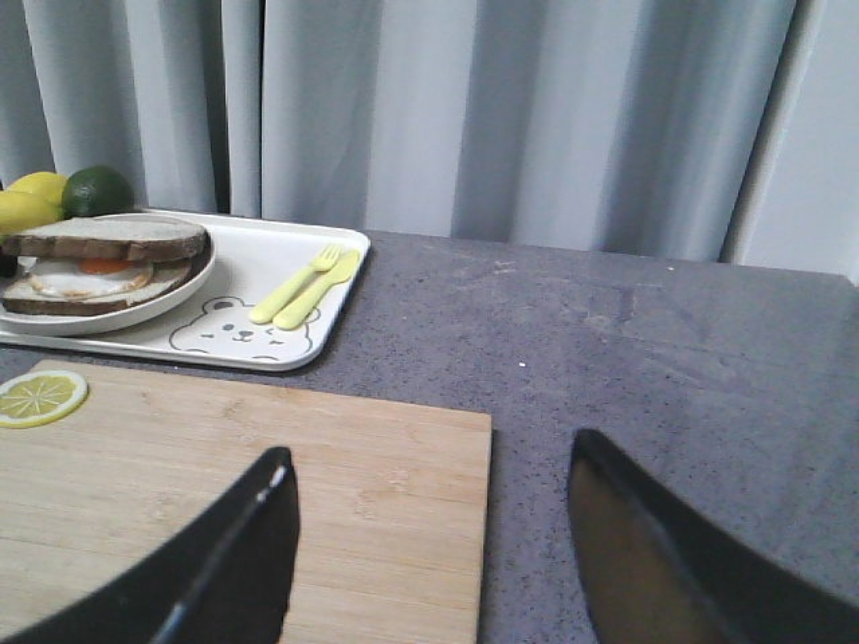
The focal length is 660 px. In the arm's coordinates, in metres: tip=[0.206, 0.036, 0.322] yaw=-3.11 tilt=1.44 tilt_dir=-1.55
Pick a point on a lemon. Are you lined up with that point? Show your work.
Lemon: pixel (36, 396)
Going straight down, the gripper lands: below the image
Gap right in the image ≈ -0.257 m
Gap up in the image ≈ 0.271 m
Image right, in the arm's axes = (cos(yaw), sin(yaw)) = (cos(-3.11), sin(-3.11)) = (-1.000, -0.032)
Image up, in the arm's axes = (-sin(yaw), cos(yaw)) = (0.032, -1.000)
Move = gap right * image right + gap up * image up = -0.257 * (-1.000, -0.032) + 0.271 * (0.032, -1.000) = (0.266, -0.263) m
Goal = tip + move = (0.206, 0.036) + (0.266, -0.263) = (0.472, -0.227) m
Distance to move = sqrt(0.266^2 + (-0.263)^2) = 0.374 m
Lined up (within 0.02 m)? 0.374 >= 0.02, so no
